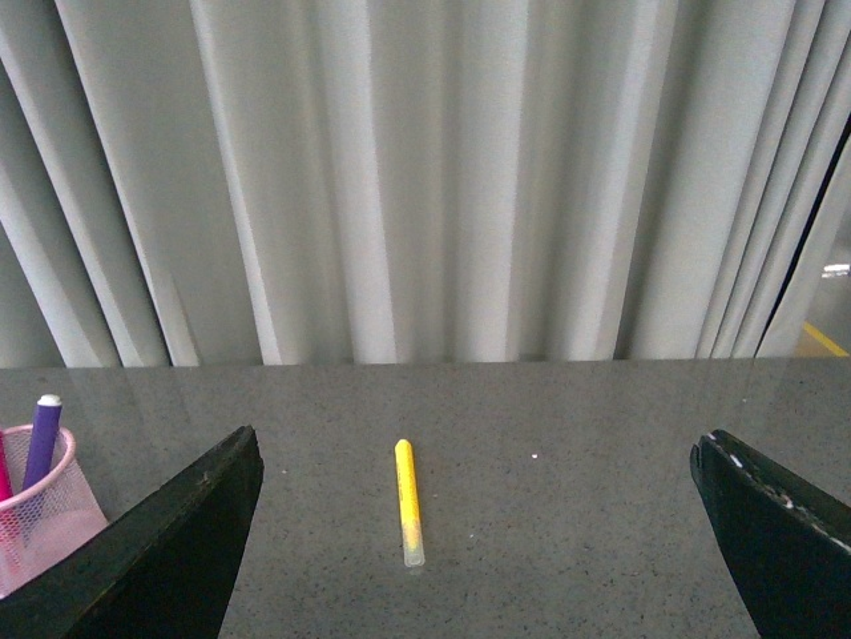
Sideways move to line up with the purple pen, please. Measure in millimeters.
left 288
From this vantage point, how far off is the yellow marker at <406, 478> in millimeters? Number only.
473
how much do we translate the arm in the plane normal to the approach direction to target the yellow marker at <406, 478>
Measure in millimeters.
left 27 / down 285
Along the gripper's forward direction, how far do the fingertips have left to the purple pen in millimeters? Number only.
221
